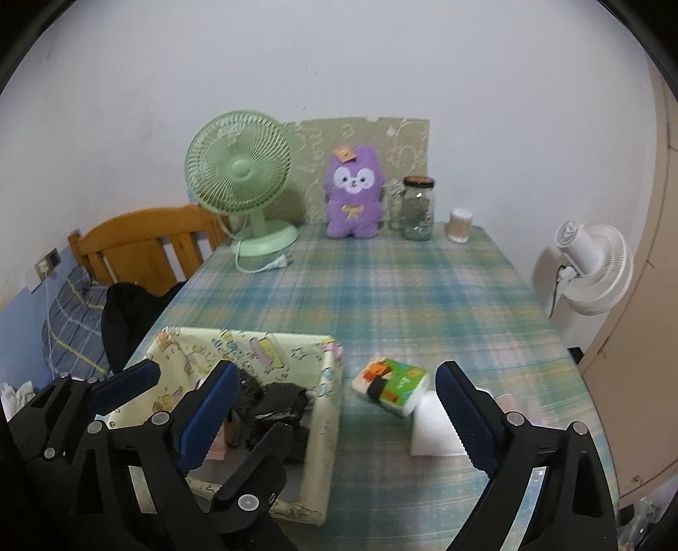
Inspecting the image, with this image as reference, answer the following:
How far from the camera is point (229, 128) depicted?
1.248ft

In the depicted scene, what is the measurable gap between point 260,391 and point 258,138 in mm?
429

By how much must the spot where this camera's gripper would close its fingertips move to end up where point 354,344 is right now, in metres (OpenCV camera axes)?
(0.023, 0.035, 0.219)

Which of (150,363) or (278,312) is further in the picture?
(278,312)

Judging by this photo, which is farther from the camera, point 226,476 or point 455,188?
point 455,188

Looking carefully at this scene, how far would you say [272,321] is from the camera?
397 millimetres

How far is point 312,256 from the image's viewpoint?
1.817 feet

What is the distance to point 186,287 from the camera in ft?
1.626

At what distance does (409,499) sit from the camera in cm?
18.1

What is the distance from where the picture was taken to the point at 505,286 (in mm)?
424

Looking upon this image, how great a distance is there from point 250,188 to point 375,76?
15.90 inches

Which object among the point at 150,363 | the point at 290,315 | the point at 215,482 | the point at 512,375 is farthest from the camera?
the point at 290,315

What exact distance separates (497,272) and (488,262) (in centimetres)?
4.0

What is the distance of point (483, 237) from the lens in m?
0.591

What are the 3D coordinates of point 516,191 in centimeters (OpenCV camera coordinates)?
(51.4, -28.6, 57.6)

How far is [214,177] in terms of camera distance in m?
0.423

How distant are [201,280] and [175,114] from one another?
1.672 feet

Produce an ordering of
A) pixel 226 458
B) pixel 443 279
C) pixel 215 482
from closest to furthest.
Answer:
pixel 215 482
pixel 226 458
pixel 443 279

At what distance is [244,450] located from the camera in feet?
0.737

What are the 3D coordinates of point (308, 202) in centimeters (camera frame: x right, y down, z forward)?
(-7.7, -24.1, 67.2)

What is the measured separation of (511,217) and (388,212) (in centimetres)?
38.1

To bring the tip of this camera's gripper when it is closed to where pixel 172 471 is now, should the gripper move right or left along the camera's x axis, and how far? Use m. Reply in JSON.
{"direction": "left", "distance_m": 0.045}

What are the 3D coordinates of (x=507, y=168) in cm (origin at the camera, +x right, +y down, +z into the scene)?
(46.6, -33.7, 54.4)

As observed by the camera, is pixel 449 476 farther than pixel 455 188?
No

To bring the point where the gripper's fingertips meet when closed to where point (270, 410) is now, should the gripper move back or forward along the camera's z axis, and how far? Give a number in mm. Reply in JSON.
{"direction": "forward", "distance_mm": 66}

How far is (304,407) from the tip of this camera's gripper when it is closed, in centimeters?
11.0

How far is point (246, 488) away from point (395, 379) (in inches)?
8.27
